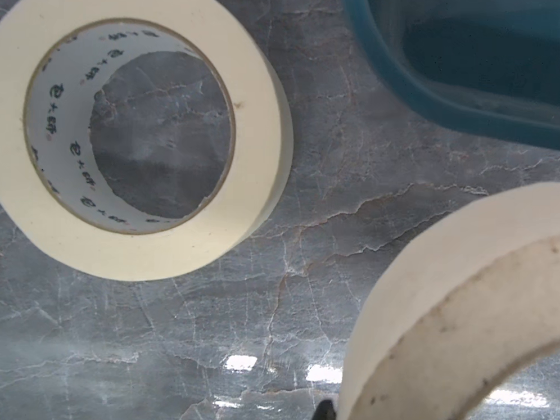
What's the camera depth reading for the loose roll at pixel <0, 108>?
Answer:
17.8 cm
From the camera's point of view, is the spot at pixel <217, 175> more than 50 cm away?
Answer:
no
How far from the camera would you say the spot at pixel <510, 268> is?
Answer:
5.7 cm
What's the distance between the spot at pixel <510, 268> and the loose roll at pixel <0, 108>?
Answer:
19.2 cm
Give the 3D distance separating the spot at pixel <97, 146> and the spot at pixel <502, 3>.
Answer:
21.1 cm
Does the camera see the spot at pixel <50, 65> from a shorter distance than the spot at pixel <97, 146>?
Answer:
yes
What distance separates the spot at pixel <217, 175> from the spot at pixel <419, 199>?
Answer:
10.3 cm
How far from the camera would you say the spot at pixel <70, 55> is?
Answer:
18.0 cm
